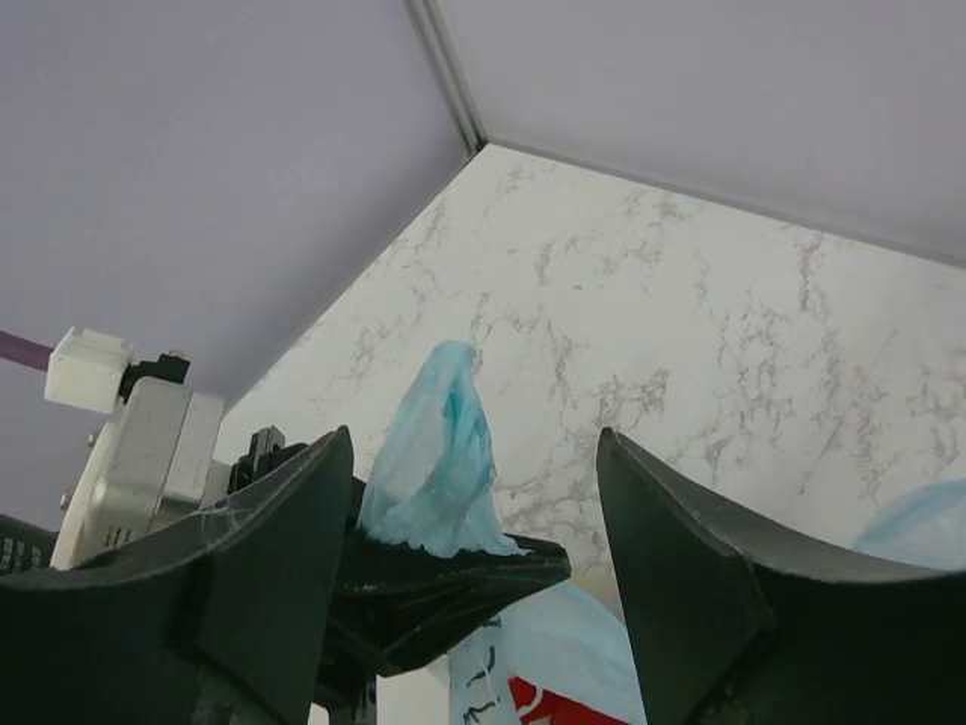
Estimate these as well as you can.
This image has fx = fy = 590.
The left/right gap between the gripper fingers and the plastic bag seen at [921, 529] measures 330 millimeters right.
